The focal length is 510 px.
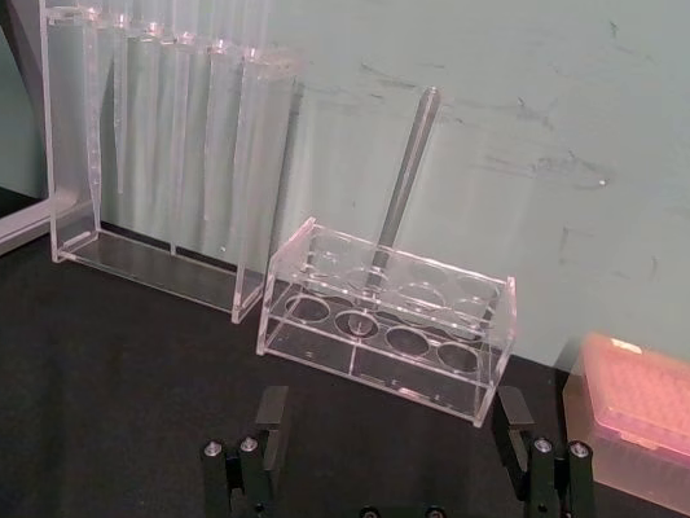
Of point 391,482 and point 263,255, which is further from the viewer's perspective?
point 263,255

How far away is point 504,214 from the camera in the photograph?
1.181 feet

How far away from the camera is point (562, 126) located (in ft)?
1.061

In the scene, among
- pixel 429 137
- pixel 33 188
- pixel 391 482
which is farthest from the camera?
pixel 33 188

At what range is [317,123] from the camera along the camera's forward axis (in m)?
0.373

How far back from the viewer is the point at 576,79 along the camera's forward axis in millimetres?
309

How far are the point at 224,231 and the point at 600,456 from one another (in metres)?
0.317

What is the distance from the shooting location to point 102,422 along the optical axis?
28.0 cm

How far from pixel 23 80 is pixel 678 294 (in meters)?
0.499

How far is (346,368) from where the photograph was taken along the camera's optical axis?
13.57 inches

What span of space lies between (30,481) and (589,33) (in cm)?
38.3

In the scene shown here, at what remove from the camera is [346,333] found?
36.5 centimetres

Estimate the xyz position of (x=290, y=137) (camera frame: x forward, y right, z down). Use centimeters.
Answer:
(38.5, -4.1, -9.2)

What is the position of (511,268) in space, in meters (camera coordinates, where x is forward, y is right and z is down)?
(0.376, 0.125, 0.007)

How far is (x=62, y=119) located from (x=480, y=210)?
301mm

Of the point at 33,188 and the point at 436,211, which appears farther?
the point at 33,188

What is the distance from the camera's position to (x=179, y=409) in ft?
0.973

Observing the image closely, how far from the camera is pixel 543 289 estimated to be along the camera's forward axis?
376 millimetres

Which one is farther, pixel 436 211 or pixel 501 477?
pixel 436 211

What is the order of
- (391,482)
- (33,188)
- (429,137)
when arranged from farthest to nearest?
1. (33,188)
2. (429,137)
3. (391,482)

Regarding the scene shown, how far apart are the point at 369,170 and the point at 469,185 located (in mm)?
74

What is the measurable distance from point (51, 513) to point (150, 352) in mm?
110

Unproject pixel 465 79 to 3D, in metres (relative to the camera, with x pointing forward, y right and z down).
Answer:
(0.329, 0.080, -0.119)
